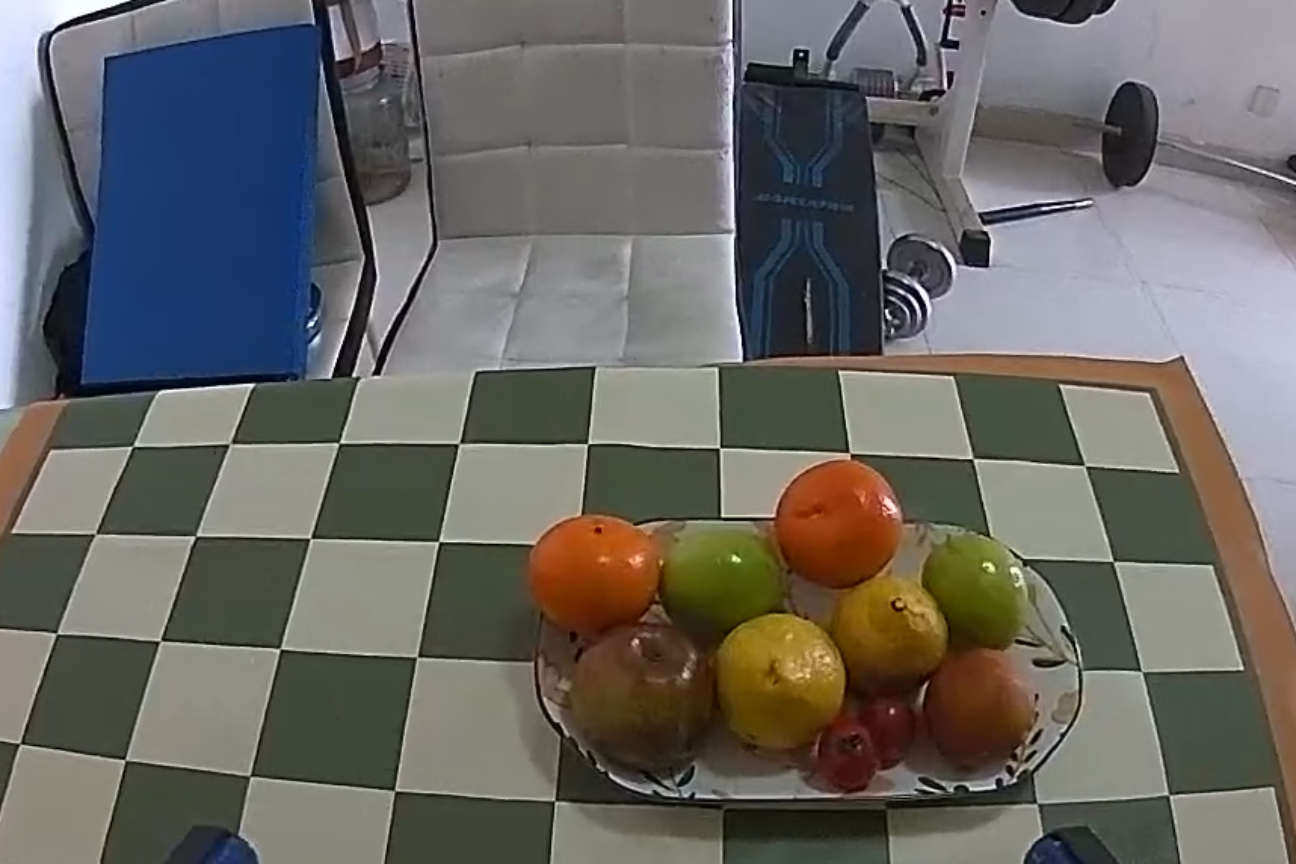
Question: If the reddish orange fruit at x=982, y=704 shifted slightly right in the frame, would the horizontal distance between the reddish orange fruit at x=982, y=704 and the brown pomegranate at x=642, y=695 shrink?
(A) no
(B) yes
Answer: A

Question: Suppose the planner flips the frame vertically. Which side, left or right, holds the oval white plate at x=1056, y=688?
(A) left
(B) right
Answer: B

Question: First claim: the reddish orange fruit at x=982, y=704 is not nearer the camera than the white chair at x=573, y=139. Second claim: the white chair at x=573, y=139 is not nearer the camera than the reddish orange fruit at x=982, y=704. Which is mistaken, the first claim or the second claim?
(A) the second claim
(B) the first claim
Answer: B

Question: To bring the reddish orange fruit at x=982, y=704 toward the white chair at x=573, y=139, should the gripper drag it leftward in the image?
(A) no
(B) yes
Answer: B

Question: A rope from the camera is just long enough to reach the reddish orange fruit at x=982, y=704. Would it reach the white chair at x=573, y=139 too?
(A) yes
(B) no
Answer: B

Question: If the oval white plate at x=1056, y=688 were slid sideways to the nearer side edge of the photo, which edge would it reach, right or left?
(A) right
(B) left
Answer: A

